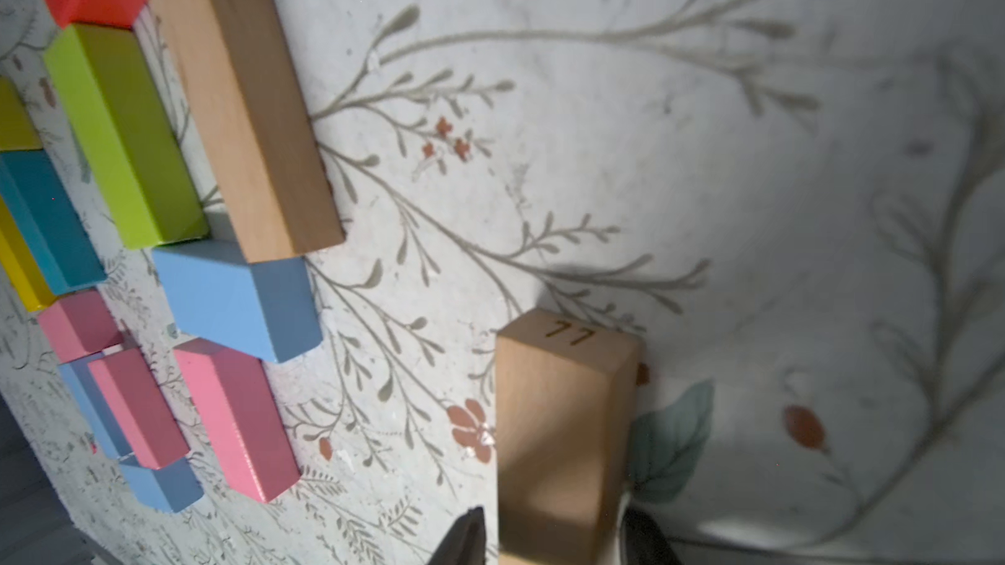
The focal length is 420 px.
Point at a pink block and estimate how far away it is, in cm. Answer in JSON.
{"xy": [223, 375], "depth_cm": 14.7}
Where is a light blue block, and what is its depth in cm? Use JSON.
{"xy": [75, 373], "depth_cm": 24.3}
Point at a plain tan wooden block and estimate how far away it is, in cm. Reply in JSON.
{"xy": [566, 365], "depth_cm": 7.3}
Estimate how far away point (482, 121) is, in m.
0.082
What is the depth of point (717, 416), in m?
0.078
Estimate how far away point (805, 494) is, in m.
0.075
